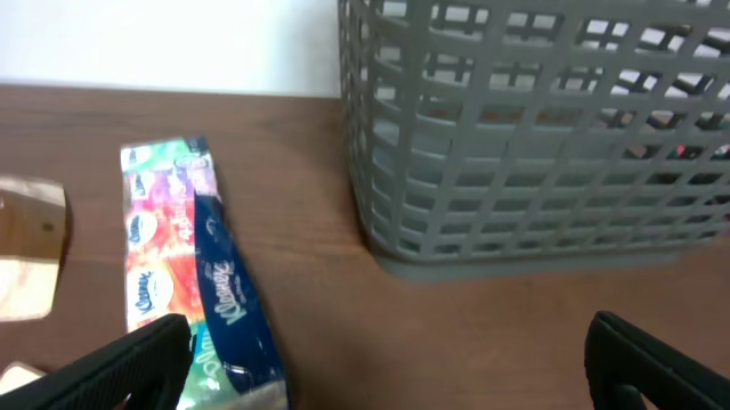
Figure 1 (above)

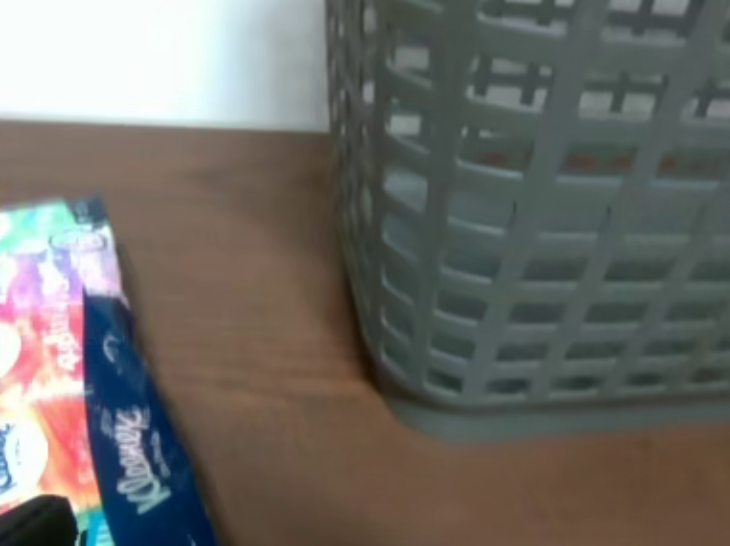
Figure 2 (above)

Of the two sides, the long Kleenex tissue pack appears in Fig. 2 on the left.
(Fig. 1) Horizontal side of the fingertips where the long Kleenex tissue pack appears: left
